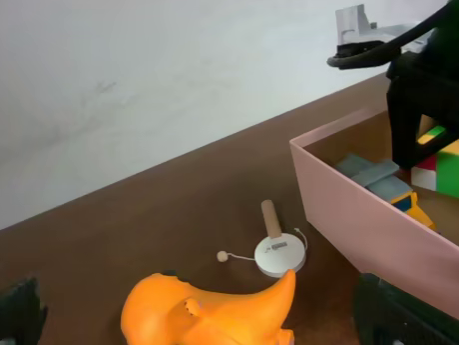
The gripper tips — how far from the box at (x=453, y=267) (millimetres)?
approx. 161 millimetres
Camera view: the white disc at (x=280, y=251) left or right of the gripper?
right
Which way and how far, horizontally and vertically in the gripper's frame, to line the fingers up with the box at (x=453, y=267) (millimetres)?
139 millimetres to the right and 49 millimetres down
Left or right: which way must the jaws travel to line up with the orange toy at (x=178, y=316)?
left
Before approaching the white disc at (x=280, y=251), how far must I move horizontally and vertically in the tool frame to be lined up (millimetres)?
80 millimetres to the right and 137 millimetres down
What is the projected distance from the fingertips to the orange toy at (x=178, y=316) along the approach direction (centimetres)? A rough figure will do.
approx. 10 centimetres
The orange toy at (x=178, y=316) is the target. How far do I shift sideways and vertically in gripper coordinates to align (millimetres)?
16 millimetres to the left and 123 millimetres down
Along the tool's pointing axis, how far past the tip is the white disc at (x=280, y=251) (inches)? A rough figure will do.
approx. 7 inches
